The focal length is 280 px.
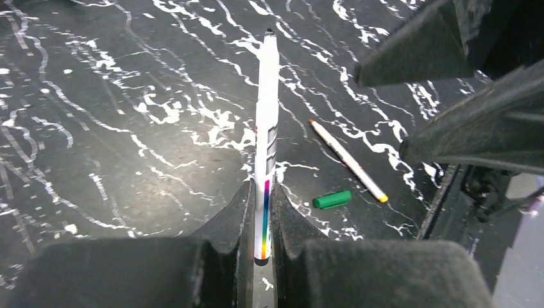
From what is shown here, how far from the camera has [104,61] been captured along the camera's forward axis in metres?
0.273

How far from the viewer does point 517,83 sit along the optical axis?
0.090 metres

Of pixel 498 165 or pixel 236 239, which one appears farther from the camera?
pixel 498 165

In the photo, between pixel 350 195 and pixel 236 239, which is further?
pixel 350 195

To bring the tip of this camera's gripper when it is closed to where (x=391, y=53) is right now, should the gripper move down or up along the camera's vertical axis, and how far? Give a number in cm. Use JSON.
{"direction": "up", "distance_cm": 7.2}

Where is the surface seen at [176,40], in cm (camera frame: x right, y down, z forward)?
(-9.9, -12.7, 30.2)

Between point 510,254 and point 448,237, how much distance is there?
0.390 feet

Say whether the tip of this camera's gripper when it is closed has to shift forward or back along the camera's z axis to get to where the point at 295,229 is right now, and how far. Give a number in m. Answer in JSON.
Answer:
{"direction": "back", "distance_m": 0.064}

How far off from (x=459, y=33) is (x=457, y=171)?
1.044ft

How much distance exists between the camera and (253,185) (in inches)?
5.39

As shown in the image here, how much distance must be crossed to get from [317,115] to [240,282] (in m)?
0.295

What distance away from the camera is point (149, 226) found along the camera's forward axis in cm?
25.1

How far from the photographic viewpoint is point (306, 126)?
330mm

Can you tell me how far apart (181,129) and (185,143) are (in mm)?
15

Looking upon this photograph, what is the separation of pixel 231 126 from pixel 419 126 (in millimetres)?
271

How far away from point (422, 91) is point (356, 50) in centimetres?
12.0

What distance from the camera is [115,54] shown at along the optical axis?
277 mm

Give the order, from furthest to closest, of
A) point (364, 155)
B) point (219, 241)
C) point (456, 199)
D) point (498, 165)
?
point (456, 199) > point (364, 155) > point (498, 165) > point (219, 241)

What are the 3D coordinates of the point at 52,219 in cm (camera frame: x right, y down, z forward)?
(-17.9, 5.2, 22.9)

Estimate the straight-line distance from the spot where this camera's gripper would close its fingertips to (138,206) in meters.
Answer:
0.157

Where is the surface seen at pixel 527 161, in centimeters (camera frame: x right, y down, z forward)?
(10.4, 0.2, 10.9)

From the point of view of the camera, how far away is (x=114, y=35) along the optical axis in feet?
0.924

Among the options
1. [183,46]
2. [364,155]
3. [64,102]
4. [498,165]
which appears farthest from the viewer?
[364,155]

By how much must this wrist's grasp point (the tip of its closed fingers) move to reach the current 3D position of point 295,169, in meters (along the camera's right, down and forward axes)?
(0.034, -0.004, 0.162)

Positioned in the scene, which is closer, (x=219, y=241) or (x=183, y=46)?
(x=219, y=241)

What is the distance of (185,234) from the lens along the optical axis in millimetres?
259

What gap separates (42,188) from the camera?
23.2 centimetres
